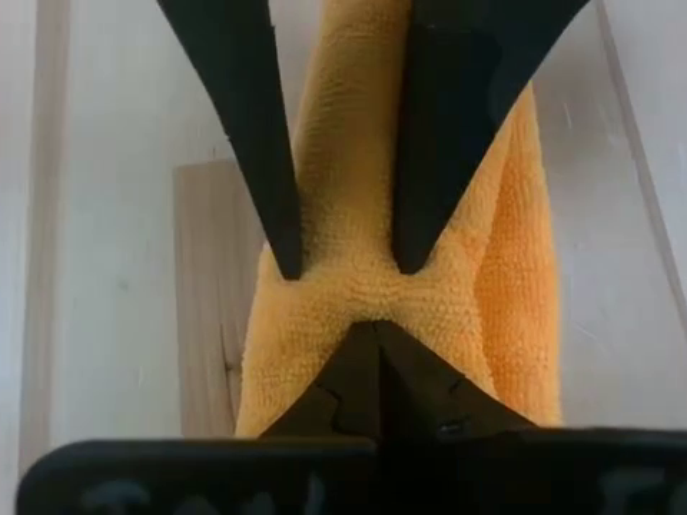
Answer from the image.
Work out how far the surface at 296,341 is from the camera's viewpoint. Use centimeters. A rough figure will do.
10 cm from the camera.
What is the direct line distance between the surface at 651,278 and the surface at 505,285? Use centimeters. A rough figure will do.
Roughly 3 cm in a straight line.
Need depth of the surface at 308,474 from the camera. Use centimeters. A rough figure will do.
The surface at 308,474 sits about 3 cm away.
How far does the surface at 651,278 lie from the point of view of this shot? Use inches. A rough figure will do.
Roughly 5 in from the viewpoint.
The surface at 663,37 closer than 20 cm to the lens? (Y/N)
Y
